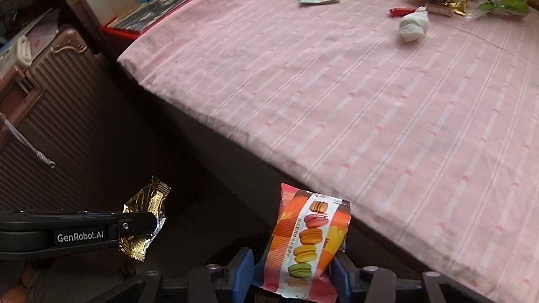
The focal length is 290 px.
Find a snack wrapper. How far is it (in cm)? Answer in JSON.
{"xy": [310, 231], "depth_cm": 13.4}
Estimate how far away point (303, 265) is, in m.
0.13
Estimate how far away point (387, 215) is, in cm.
20.2
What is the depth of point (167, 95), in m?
0.34
